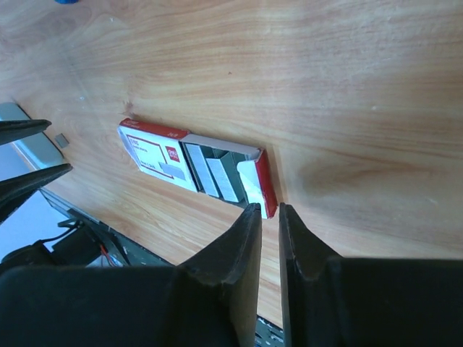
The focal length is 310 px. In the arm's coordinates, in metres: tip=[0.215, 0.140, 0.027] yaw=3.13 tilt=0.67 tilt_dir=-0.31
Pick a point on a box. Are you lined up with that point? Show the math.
Box: at (218, 168)
Going straight down, the gripper lands at: (275, 192)
Gap right in the image: about -0.033 m
Gap up in the image: about 0.005 m
Image right, in the arm's axes = (cos(yaw), sin(yaw)) = (cos(3.13), sin(3.13)) = (-1.000, 0.012)
Image up, in the arm's axes = (-sin(yaw), cos(yaw)) = (-0.012, -1.000)
Move = gap right * image right + gap up * image up = -0.033 * (-1.000, 0.012) + 0.005 * (-0.012, -1.000) = (0.033, -0.005) m
Target = tip + move = (0.215, 0.140) + (0.033, -0.005) = (0.248, 0.135) m
Distance to move = sqrt(0.033^2 + (-0.005)^2) = 0.033 m
Lined up (within 0.02 m)? 0.033 >= 0.02, so no
